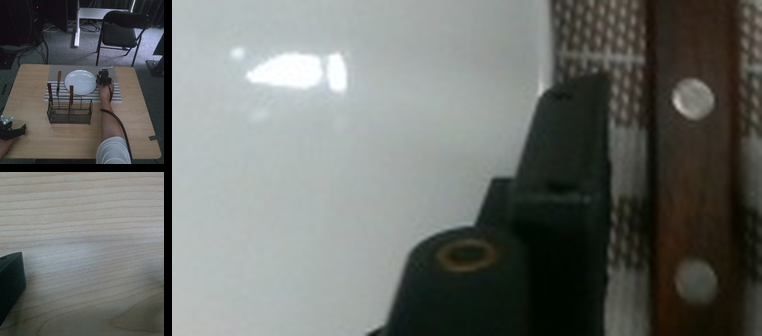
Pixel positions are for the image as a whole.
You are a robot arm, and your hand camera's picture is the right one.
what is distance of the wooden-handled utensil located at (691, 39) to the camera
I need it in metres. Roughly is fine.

Approx. 0.09 metres

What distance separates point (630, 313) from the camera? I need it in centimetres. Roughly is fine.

Approx. 11 centimetres

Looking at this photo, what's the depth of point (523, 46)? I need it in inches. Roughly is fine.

Approx. 4 inches

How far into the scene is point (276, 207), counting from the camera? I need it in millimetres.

Approx. 127 millimetres

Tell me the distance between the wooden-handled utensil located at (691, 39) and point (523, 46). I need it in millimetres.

Approx. 27 millimetres

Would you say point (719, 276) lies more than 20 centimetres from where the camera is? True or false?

False

